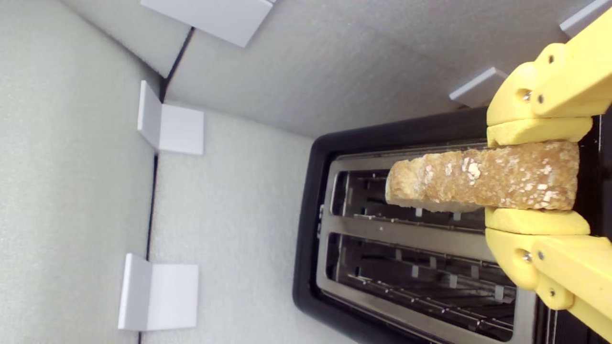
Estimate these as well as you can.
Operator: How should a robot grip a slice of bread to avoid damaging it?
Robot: Gently, without squashing it
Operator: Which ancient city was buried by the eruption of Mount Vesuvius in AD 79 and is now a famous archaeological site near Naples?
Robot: The city was Pompeii.
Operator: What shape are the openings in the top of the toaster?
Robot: Long, narrow rectangles
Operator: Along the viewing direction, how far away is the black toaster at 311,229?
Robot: ~45.4 cm
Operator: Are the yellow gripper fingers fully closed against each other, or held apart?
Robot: They are held apart, partly open around the item between them.
